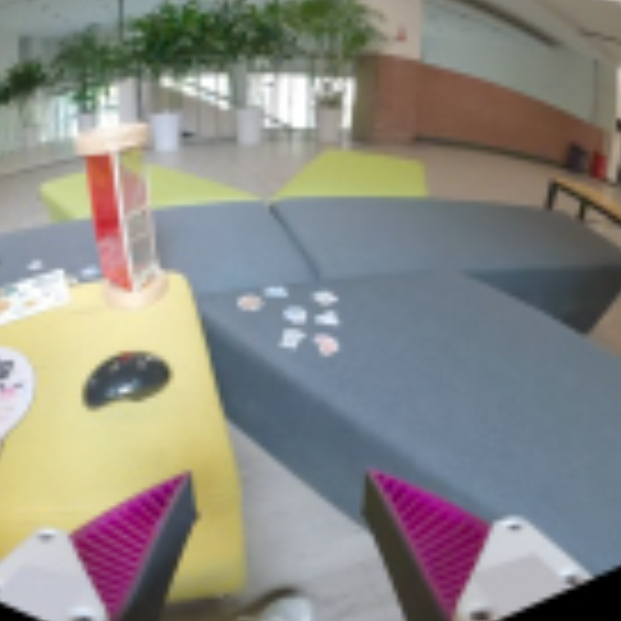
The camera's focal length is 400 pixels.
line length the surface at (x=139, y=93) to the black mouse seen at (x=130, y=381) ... 16ft
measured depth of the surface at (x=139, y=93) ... 13ft
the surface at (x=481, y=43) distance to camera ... 16ft
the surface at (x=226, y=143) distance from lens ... 13ft
